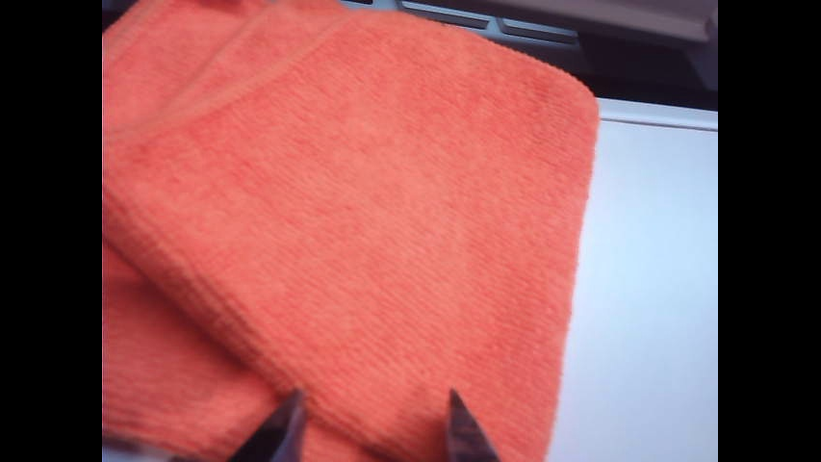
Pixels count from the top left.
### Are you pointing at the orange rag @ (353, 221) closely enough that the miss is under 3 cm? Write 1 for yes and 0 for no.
1

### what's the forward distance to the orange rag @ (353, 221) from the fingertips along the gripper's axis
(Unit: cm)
5.5

